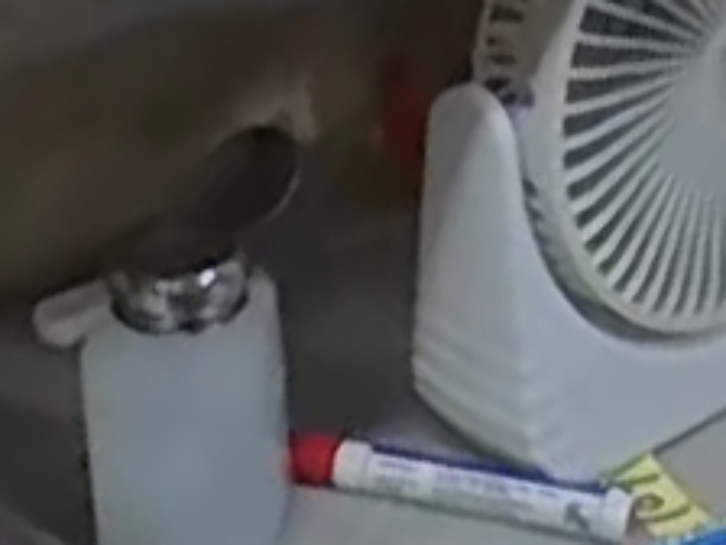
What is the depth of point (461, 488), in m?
0.615
